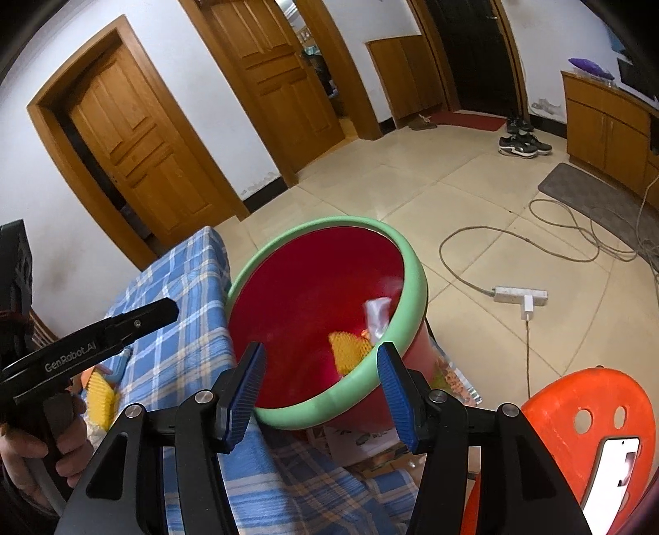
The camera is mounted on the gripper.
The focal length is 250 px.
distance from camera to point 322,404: 6in
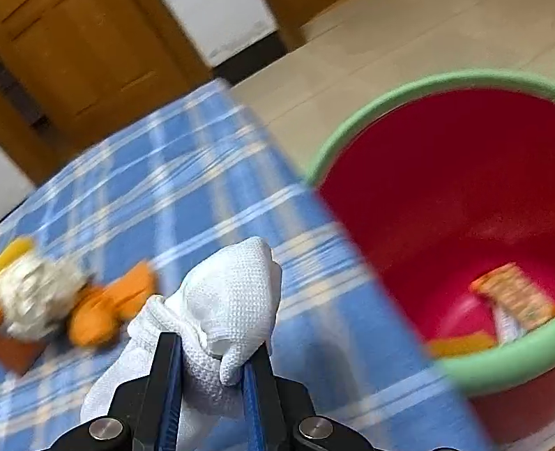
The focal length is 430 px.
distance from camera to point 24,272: 9in
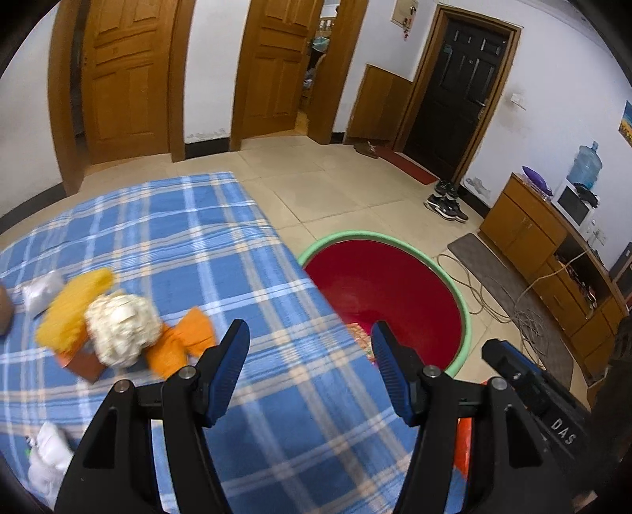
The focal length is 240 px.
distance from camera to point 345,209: 55in
